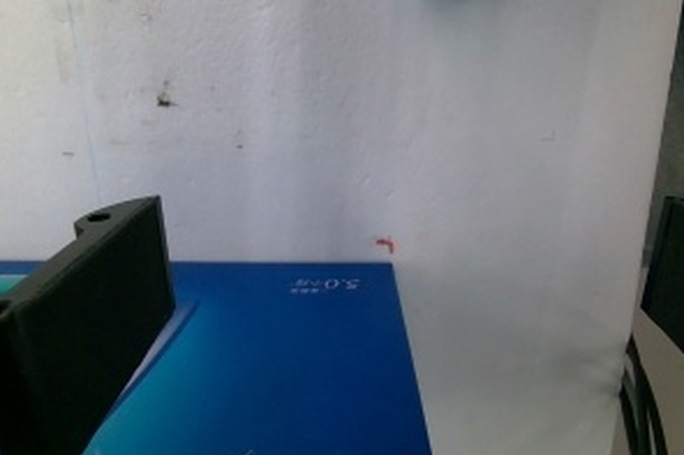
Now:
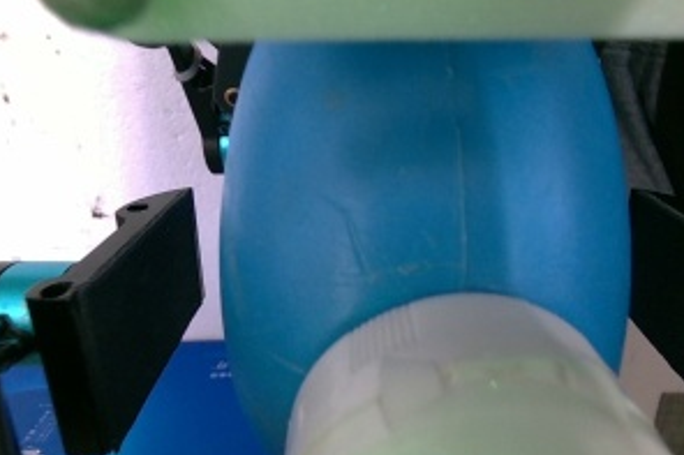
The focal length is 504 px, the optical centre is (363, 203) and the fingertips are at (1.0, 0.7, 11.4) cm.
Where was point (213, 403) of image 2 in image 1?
[293, 320]
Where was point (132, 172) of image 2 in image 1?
[208, 51]
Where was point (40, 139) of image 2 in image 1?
[104, 7]
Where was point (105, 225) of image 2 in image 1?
[170, 115]
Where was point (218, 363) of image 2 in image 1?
[297, 281]
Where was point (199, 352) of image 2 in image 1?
[274, 271]
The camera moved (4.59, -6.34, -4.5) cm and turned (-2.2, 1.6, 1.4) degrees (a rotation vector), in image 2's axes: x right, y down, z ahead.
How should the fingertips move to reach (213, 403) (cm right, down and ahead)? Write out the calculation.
Match in image 1: (293, 320)
Lens distortion: small
With the camera's turn undone = (293, 320) rotated by (2.2, -1.6, -1.4) degrees = (282, 302)
Disparity in y = 302 - 403 = -101 px
Pixels from centre = 302 - 203 = 99 px
Depth = (focal length * move down - pixels from centre * move ahead) / disparity = (504 * (-6.34) - 99 * (-4.5)) / (-101) = (-3195.36 - (-445.5)) / (-101) = -2749.86 / (-101) = 27.2 cm
Right of the camera = (x - centre x) * depth / focal length = (213 - 363) * 27.2 / 504 = -8.1 cm
Down from the camera = (y - centre y) * depth / focal length = (403 - 203) * 27.2 / 504 = 10.8 cm
Offset = (right, down, depth) - fingertips = (-8.1, 10.8, 27.2) - (1.0, 0.7, 11.4) = (-9.1, 10.1, 15.8) cm
Would closing now pinch that exact spot? no
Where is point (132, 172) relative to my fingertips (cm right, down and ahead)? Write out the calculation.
Match in image 1: (208, 51)
Lens distortion: small
With the camera's turn undone = (208, 51) rotated by (2.2, -1.6, -1.4) degrees = (186, 32)
Disparity in y = 32 - 172 = -140 px
Pixels from centre = 32 - 203 = -171 px
Depth = (focal length * move down - pixels from centre * move ahead) / disparity = (504 * (-6.34) - (-171) * (-4.5)) / (-140) = (-3195.36 - 769.5) / (-140) = -3964.86 / (-140) = 28.3 cm
Right of the camera = (x - centre x) * depth / focal length = (132 - 363) * 28.3 / 504 = -13.0 cm
Down from the camera = (y - centre y) * depth / focal length = (172 - 203) * 28.3 / 504 = -1.7 cm
Offset = (right, down, depth) - fingertips = (-13.0, -1.7, 28.3) - (1.0, 0.7, 11.4) = (-14.0, -2.4, 16.9) cm
Would closing now pinch that exact spot? no
